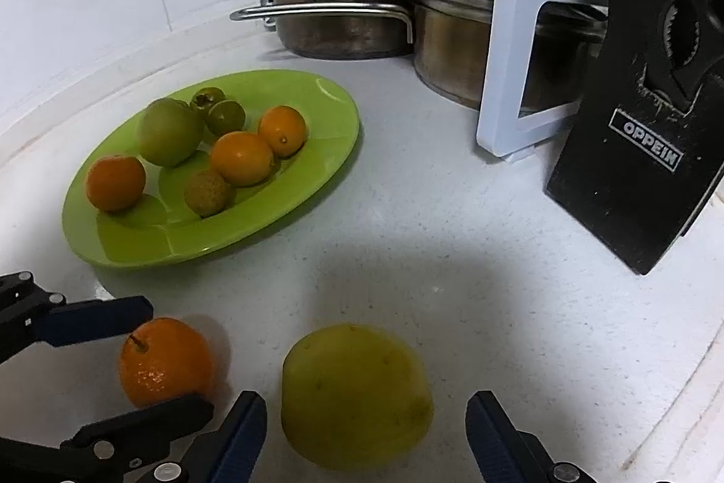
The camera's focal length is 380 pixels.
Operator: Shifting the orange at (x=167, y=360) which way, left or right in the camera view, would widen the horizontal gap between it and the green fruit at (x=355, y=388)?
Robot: Left.
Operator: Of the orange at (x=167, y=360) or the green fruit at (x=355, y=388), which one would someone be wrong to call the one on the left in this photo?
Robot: The green fruit.
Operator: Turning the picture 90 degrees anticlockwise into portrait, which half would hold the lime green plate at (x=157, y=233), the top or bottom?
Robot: Bottom.
